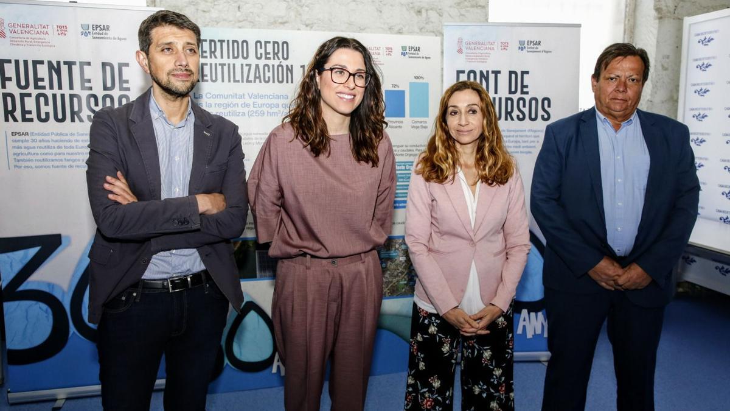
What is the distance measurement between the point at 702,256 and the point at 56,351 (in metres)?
4.57

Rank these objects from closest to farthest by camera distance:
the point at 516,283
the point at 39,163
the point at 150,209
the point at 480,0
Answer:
the point at 150,209 → the point at 516,283 → the point at 39,163 → the point at 480,0

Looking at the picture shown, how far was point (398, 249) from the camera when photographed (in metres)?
3.21

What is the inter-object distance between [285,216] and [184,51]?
2.21 feet

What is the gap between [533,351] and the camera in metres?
3.35

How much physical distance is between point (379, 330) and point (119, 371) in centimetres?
180

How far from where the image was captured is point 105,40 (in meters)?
2.68

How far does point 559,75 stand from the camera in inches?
123

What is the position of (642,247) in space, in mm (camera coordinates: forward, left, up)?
(2068, -1126, -171)

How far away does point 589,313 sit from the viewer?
2137 mm

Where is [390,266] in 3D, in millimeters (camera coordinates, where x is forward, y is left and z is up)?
(3205, -163, -383)

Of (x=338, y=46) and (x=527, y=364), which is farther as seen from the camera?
(x=527, y=364)

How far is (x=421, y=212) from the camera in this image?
205 centimetres

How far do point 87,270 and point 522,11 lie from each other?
3552 mm

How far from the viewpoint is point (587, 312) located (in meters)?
2.14

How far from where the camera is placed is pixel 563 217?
7.06ft

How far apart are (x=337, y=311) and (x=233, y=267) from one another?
411 mm

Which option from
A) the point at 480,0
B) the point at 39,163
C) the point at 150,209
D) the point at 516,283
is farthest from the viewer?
the point at 480,0

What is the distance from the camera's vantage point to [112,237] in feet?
5.33

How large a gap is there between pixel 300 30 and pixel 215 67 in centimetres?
53

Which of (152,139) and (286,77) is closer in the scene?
(152,139)

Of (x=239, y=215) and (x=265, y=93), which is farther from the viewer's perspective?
(x=265, y=93)

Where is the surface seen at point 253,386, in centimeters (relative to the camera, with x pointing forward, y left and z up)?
(305, 67, -108)
